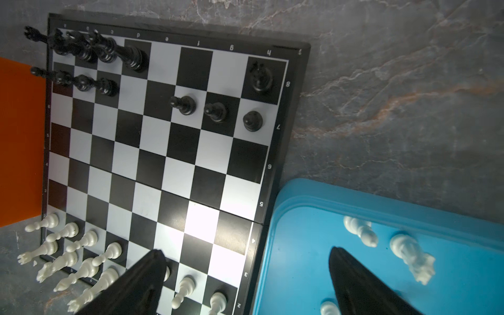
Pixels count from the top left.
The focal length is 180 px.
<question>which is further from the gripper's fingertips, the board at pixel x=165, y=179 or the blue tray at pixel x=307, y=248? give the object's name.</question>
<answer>The board.</answer>
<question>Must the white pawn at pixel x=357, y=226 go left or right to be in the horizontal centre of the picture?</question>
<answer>Left.</answer>
